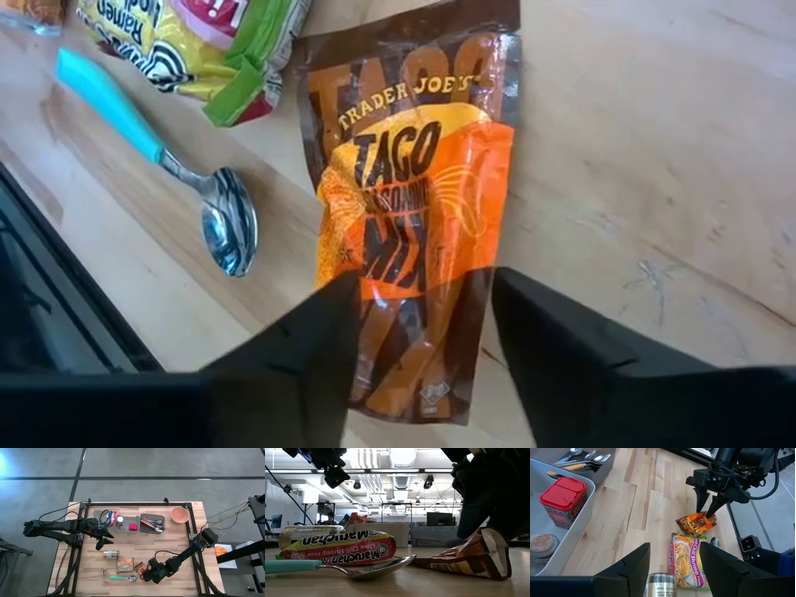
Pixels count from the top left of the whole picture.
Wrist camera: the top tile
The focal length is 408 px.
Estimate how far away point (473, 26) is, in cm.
10.9
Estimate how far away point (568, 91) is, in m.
0.110
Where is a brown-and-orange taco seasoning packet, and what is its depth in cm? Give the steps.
Position in the image: (410, 213)
Edge pixels: (322, 213), (503, 213)
Size in pixels = 503 − 322 = 181 px
True size ≈ 5.1 cm
Depth = focal length × true size / size in pixels = 408 × 5.1 / 181 = 11.5 cm
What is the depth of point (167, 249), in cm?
21.2
